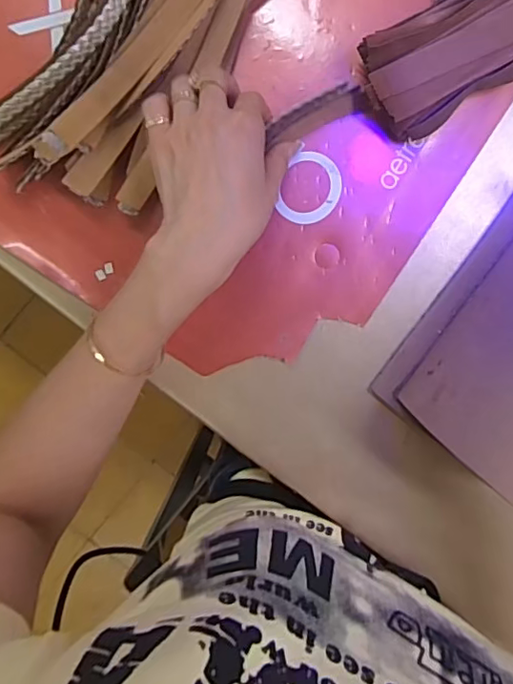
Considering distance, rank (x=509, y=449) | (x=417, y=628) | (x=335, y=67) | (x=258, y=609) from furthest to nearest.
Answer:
1. (x=335, y=67)
2. (x=509, y=449)
3. (x=417, y=628)
4. (x=258, y=609)

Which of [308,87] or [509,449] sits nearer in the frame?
[509,449]

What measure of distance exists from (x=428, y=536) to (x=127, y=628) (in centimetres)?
26.2

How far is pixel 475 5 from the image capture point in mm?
318

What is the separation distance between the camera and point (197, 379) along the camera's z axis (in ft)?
1.390

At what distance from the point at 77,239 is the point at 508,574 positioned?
1.369 feet

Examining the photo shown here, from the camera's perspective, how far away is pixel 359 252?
0.402 meters

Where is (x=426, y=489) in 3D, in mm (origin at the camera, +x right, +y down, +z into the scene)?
(129, 106, 423)

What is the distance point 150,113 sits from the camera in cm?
32.9

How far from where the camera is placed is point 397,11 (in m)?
0.363

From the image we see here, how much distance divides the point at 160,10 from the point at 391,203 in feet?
0.715

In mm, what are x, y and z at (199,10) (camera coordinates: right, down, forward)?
(-42, -237, 357)

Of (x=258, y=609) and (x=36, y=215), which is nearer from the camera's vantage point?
(x=258, y=609)

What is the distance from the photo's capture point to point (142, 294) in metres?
0.328

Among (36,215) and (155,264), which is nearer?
(155,264)

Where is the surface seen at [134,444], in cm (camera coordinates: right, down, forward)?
(-23.8, 19.1, 121.9)

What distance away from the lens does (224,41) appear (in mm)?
362

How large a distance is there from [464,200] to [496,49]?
0.368 ft

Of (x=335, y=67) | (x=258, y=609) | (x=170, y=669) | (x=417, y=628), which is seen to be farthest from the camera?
(x=335, y=67)

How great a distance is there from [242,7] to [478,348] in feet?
0.953

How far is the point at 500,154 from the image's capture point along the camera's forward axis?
38.1cm

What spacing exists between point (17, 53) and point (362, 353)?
34.3 centimetres

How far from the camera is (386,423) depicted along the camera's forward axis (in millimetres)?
421
